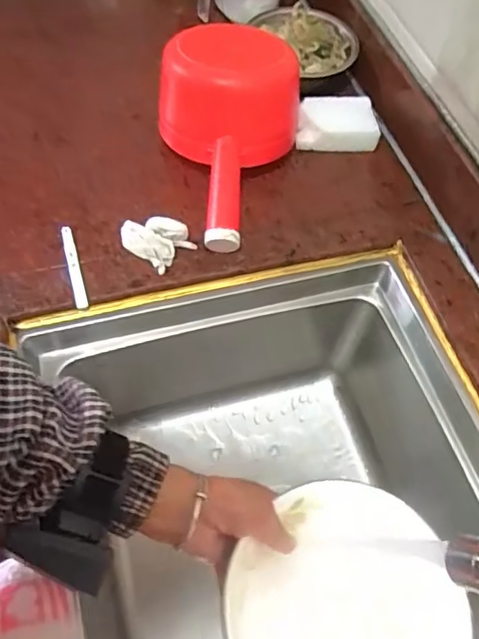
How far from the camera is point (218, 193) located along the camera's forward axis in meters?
0.594

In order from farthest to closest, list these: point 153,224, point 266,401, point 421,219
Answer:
point 266,401
point 421,219
point 153,224

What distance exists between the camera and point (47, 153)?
0.694m

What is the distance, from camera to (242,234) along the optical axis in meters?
0.598

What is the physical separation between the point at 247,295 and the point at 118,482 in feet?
0.902

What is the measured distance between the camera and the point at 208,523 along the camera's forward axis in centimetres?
39.1

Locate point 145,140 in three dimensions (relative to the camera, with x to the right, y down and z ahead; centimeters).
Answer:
(-12.0, -22.8, 68.5)

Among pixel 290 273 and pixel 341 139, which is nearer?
pixel 290 273

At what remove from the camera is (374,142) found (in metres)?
0.678

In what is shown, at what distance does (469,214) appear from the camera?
588mm

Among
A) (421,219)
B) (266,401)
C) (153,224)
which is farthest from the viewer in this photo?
(266,401)

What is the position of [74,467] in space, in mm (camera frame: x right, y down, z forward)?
(-102, 92, 336)

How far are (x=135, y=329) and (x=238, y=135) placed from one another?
0.786ft

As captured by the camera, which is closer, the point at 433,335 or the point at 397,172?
the point at 433,335

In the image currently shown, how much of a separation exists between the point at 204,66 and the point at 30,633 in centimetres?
54.0

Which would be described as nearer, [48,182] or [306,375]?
[48,182]

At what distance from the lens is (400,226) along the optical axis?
62.6 cm

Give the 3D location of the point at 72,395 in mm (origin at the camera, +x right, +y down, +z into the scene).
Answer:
(-118, 54, 382)

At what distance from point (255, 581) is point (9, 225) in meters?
0.445

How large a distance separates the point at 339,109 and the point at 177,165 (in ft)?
0.716

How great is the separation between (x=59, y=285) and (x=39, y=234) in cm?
8.2

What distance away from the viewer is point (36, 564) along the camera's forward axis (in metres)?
0.356

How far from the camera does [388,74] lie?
0.737 meters
